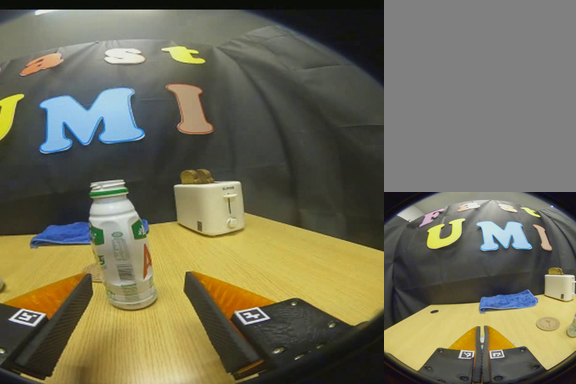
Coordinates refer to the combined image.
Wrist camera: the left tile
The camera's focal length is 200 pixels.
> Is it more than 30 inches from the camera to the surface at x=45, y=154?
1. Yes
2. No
2. No
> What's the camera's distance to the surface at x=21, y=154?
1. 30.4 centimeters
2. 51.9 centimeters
2. 51.9 centimeters
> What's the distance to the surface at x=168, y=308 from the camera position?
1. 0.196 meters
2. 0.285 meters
1. 0.196 meters
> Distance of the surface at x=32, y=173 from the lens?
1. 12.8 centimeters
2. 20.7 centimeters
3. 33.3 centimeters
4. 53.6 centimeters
4. 53.6 centimeters
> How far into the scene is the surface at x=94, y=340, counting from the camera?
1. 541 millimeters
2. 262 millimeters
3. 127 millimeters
3. 127 millimeters
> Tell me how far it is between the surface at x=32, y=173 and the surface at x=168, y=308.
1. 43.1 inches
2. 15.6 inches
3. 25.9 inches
3. 25.9 inches
